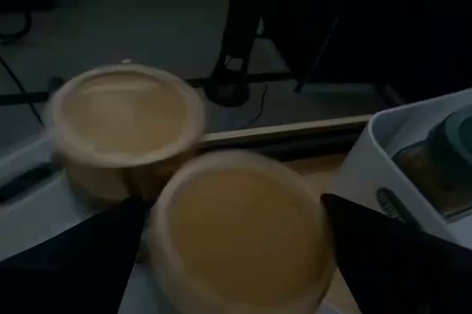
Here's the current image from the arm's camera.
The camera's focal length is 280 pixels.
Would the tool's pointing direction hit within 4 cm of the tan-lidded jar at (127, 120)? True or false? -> False
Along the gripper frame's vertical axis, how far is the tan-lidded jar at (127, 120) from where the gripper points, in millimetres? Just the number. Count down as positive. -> -32
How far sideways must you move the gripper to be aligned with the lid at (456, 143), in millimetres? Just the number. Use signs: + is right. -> 106
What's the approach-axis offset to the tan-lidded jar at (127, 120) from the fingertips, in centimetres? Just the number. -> 0.9
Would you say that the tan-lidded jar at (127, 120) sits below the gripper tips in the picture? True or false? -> False
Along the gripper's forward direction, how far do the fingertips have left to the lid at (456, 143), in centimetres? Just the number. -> 2.9
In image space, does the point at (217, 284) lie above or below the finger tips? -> Below
